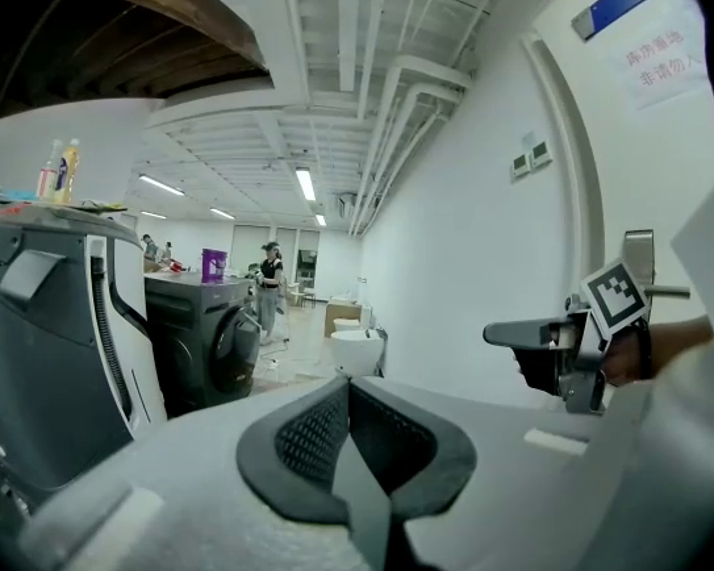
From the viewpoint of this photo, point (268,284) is 8.8 feet away.
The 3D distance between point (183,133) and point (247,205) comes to 8.4 feet.
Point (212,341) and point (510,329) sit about 3.4 feet from each other.
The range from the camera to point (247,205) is 13.7 feet.
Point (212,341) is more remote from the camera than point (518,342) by 2.0 feet.
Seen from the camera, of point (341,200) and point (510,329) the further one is point (341,200).
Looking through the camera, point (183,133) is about 5.4 feet away.
